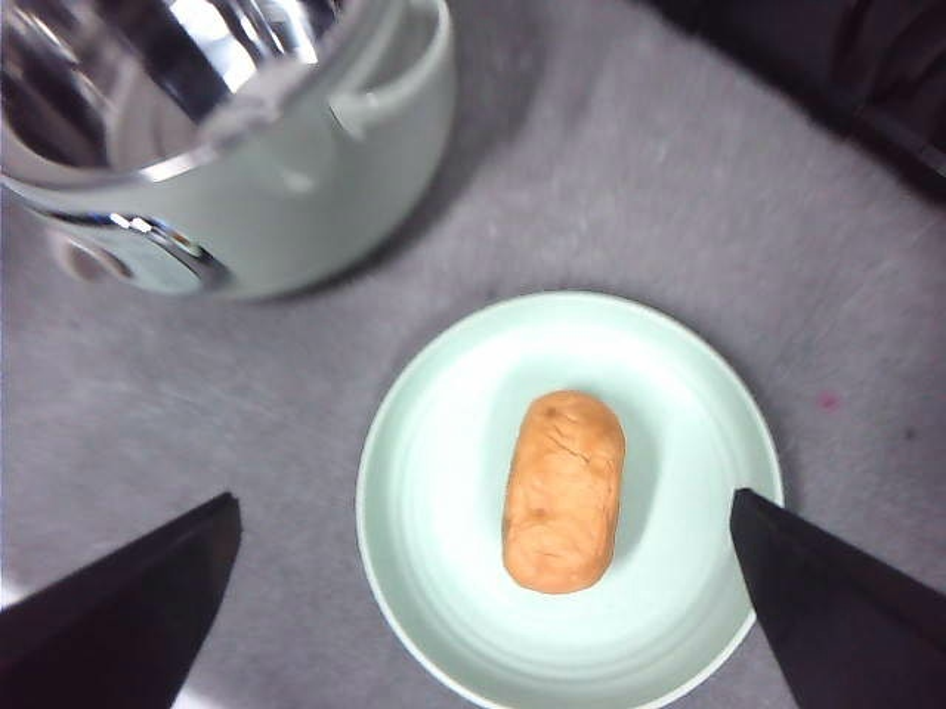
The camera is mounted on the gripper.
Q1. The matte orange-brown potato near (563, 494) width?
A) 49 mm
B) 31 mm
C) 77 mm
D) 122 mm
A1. A)

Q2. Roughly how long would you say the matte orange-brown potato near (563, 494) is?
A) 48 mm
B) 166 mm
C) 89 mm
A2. C)

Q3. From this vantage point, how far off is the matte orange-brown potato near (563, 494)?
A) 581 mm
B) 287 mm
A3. B)

